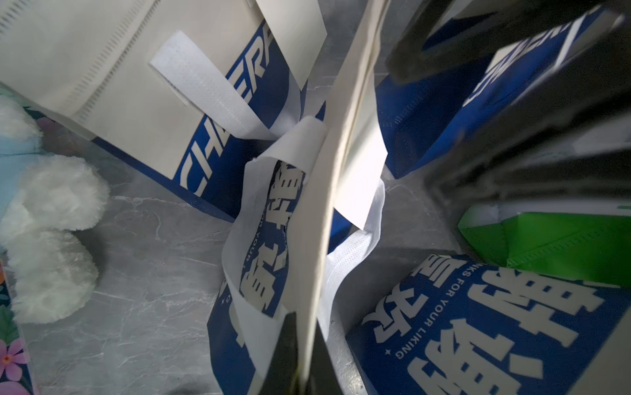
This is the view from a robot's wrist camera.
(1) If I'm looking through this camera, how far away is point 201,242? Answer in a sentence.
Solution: In camera coordinates, point 201,242 has a depth of 327 mm.
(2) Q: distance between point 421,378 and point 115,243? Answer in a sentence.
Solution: Between point 421,378 and point 115,243, the distance is 409 mm.
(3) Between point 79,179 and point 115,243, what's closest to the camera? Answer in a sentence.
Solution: Between point 79,179 and point 115,243, the one more in the foreground is point 79,179.
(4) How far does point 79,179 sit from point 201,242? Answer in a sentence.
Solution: The actual distance between point 201,242 and point 79,179 is close to 150 mm.
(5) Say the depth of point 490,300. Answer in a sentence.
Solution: The camera is separated from point 490,300 by 167 mm.
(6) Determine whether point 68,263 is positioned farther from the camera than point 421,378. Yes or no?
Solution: yes
